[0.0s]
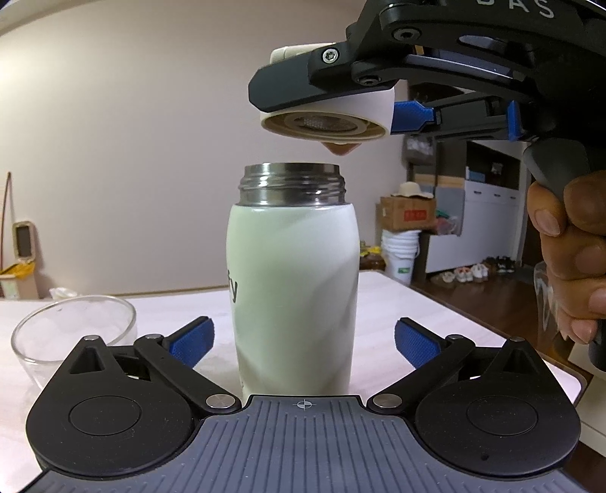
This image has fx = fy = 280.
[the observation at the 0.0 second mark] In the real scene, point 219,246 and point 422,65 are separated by 65 in, point to point.
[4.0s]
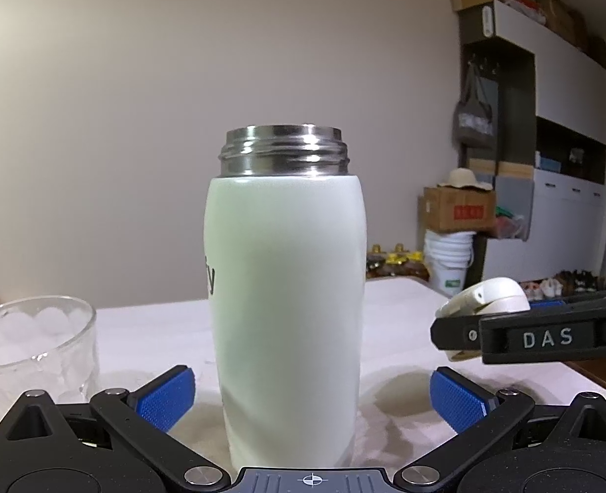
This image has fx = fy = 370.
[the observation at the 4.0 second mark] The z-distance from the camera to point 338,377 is 5 in.
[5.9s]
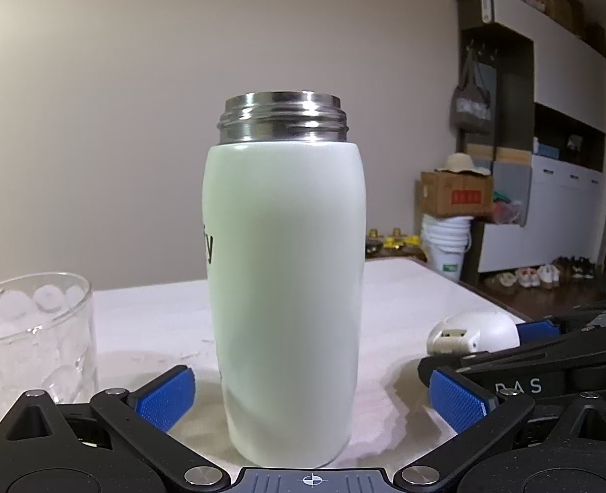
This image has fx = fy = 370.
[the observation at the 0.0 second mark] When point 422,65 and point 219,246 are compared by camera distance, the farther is point 219,246.
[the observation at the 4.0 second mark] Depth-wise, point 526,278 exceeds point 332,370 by 65 in.
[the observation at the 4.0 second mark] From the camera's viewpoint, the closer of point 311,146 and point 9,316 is point 311,146.
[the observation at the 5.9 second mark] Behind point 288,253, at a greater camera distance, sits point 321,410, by 1 in.
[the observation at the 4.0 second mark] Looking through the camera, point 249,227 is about 5 in away.
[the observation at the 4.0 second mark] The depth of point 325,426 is 5 in.
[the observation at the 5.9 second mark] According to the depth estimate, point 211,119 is 55 in from the camera.
